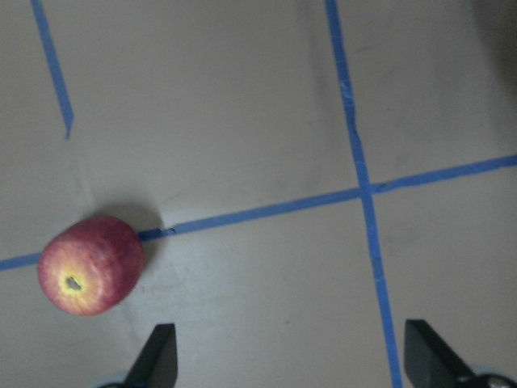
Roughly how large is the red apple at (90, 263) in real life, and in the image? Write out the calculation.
Actual size ≈ 7.1 cm
Edges: (67, 228), (116, 302)
Size in pixels = √((116 - 67)² + (302 - 228)²) = 89 px
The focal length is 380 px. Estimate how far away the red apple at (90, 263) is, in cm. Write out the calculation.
Depth = focal length · actual size / size in pixels = 380 · 7.1 / 89 = 30.3 cm
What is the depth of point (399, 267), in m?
0.347
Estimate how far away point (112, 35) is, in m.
0.316
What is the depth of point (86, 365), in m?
0.369
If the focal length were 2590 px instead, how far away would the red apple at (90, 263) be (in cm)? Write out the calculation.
Depth = focal length · actual size / size in pixels = 2590 · 7.1 / 89 = 206.6 cm
